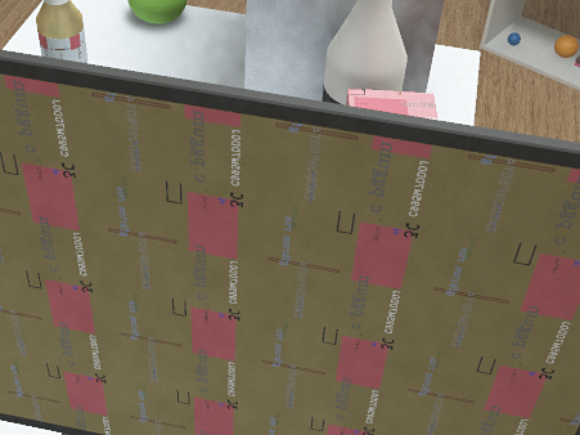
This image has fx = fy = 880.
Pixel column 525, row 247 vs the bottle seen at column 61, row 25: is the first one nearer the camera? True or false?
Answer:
true
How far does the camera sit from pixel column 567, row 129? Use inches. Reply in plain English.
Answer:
Approximately 98.2 in.
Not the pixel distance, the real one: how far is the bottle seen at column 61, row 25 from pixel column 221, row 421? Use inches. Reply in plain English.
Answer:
They're about 23.7 in apart.
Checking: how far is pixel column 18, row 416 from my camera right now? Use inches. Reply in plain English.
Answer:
It's about 25.0 in away.
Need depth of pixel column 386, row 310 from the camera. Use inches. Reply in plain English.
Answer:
Looks like 19.0 in.
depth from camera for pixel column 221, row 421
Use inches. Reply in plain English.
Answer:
The depth is 23.1 in.
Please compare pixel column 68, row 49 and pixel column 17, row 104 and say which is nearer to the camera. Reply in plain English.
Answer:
Should be pixel column 17, row 104.
